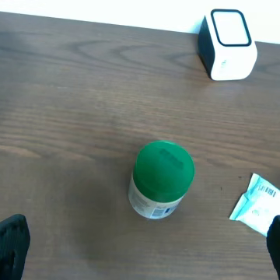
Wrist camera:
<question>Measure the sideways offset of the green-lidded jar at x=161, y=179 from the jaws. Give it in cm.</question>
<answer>Right 1.6 cm.</answer>
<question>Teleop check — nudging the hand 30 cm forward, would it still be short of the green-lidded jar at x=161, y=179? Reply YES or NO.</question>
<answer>NO.</answer>
